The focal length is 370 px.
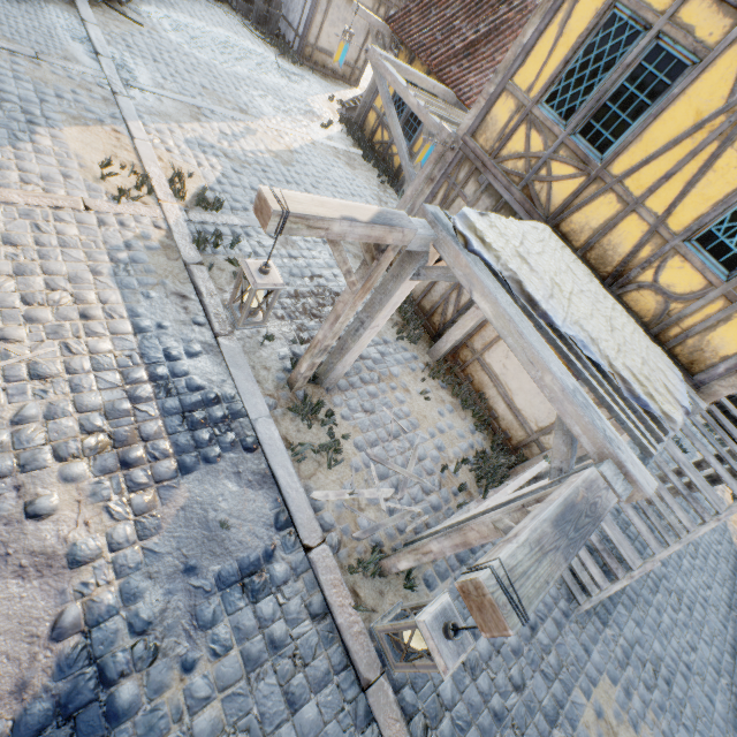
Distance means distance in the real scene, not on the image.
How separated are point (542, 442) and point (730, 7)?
19.5ft

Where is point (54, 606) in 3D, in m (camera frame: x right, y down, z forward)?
(-2.59, 1.96, 3.04)

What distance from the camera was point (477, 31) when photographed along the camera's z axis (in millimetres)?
9727

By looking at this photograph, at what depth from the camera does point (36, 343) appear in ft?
13.4

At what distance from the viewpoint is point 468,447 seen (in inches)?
260

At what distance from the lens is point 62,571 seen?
3.18 m

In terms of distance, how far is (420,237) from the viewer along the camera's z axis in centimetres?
359

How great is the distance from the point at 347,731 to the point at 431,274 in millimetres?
4576

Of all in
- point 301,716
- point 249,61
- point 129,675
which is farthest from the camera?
point 249,61

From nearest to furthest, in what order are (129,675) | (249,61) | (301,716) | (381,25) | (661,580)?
(129,675), (301,716), (661,580), (381,25), (249,61)

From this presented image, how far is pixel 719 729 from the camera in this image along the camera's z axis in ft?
19.0

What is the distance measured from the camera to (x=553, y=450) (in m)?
3.27

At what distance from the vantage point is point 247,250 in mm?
6664

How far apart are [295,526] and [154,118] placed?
8.47 m

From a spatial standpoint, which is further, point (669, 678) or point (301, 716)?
point (669, 678)

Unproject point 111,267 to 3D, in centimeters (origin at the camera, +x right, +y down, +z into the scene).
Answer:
(-355, -139, 509)

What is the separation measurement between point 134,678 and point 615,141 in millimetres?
8049

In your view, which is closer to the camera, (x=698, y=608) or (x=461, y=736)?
(x=461, y=736)

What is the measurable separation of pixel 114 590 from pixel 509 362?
20.7ft

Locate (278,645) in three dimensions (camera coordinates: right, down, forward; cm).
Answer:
(-89, 273, 363)

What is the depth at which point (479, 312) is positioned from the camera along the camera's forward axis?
6.56m

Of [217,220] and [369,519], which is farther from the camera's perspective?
[217,220]

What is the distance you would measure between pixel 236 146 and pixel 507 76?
5862 mm
